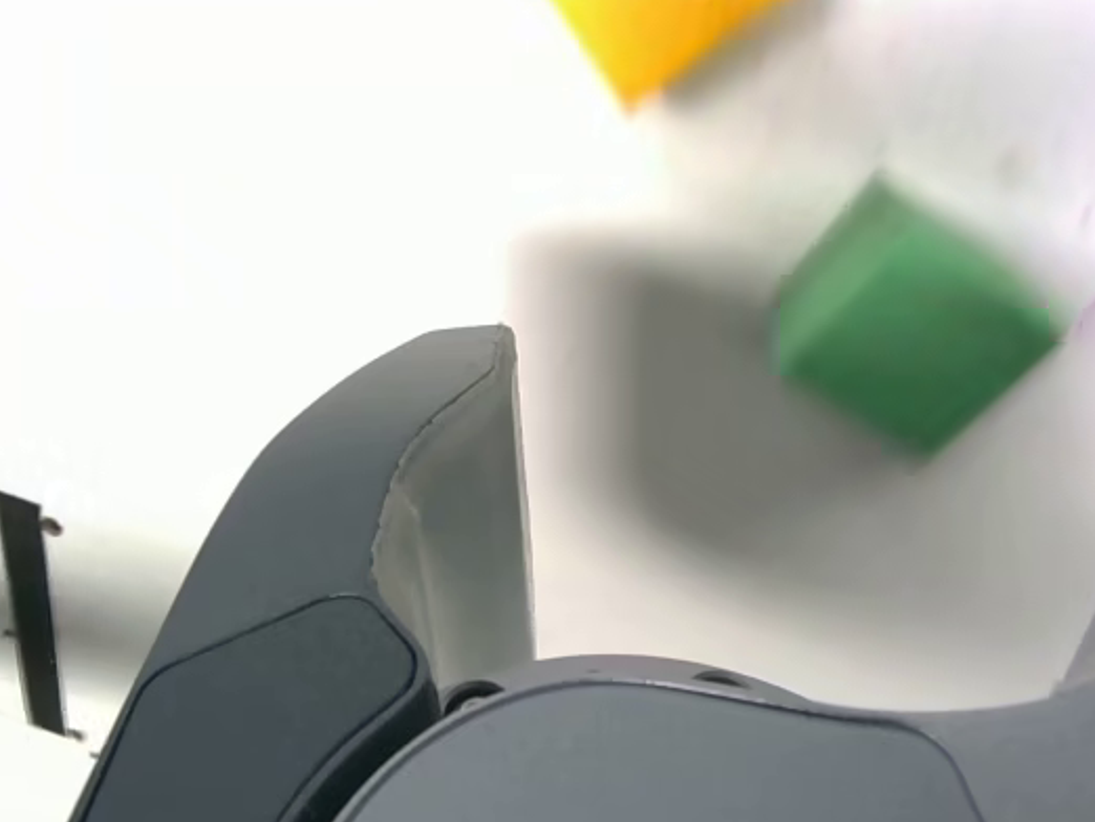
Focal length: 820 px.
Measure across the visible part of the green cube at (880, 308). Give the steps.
Real size ~ 5.2 cm
Edge pixels: (811, 252), (992, 399)
Size in pixels = sqrt((992 - 811)**2 + (399 - 252)**2) = 233 px
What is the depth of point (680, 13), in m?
0.14
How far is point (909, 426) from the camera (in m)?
0.17
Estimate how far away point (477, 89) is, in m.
0.20
